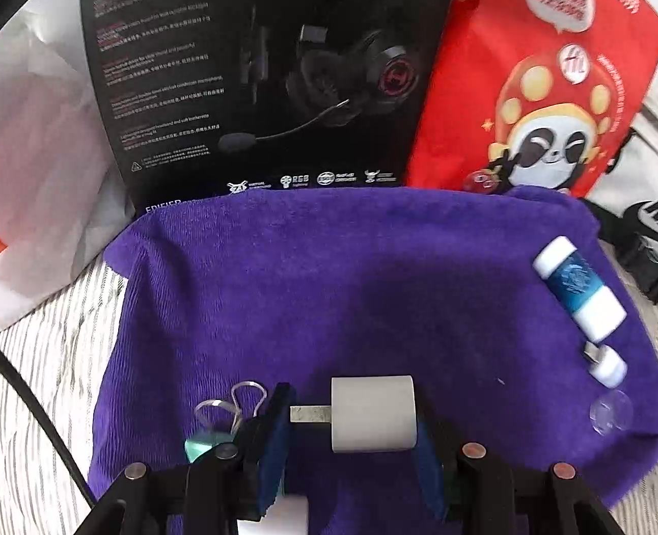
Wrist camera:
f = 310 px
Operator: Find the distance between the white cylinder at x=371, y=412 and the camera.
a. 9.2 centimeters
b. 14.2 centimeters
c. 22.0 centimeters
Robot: a
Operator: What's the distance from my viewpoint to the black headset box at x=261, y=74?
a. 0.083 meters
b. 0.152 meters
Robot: b
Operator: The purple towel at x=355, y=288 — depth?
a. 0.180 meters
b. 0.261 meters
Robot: a
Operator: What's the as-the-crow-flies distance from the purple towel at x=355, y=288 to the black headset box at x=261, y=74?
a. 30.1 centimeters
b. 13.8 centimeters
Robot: b
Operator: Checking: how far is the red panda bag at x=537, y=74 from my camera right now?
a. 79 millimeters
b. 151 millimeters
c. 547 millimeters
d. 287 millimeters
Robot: b
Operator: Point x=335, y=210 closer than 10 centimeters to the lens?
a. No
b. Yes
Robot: a
